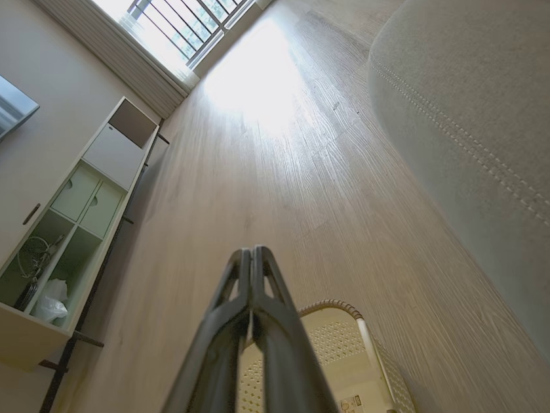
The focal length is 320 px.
[INFO] point (410,407) range from camera (cm): 43
[INFO] camera-to-point (332,264) distance (cm): 74
[INFO] nearer item, point (158,27) vs point (362,186): point (362,186)
[INFO] point (412,406) or point (120,292) in front: point (412,406)
[INFO] point (451,98) depth value (cm): 27
